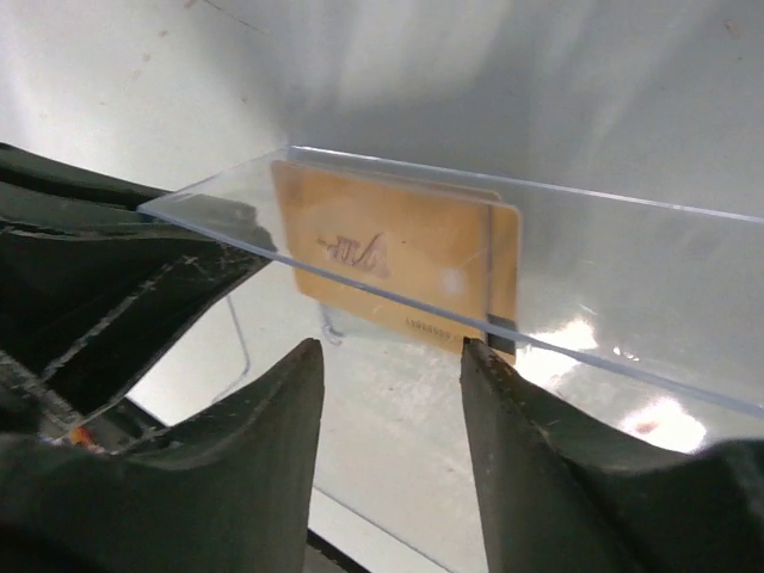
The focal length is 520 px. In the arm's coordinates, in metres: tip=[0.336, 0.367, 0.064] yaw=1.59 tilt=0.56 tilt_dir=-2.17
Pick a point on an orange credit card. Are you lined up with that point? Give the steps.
Orange credit card: pixel (416, 238)
Where the gripper would land: (435, 293)
Offset right in the picture ≈ -0.007 m
Offset up in the picture ≈ 0.019 m
Picture right, in the arm's axes = (cos(yaw), sin(yaw)) = (cos(1.59), sin(1.59)) = (-0.019, 1.000)
Picture up, in the arm's axes = (-sin(yaw), cos(yaw)) = (-1.000, -0.019)
Move = offset right × picture right + offset up × picture up = -0.007 × (-0.019, 1.000) + 0.019 × (-1.000, -0.019) = (-0.019, -0.007) m
Goal = tip + move = (0.336, 0.367) + (-0.019, -0.007) = (0.317, 0.360) m
Length of the move = √((-0.019)² + (-0.007)²) = 0.02025 m
Lined up (within 0.02 m)? 0.02025 ≥ 0.02, so no
